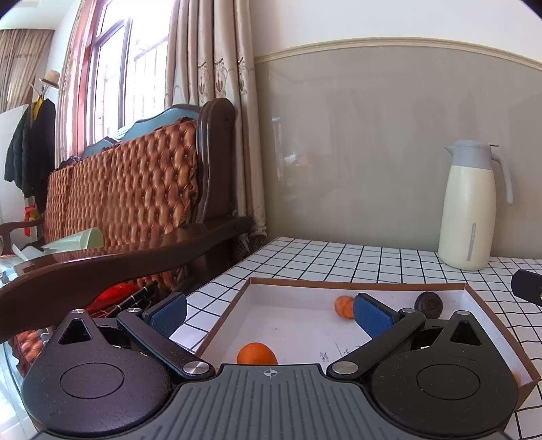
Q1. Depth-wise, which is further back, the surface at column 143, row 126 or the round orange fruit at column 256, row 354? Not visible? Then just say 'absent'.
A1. the surface at column 143, row 126

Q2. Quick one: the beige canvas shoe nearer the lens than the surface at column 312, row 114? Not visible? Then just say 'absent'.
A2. absent

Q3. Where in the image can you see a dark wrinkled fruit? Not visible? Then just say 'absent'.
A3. column 429, row 305

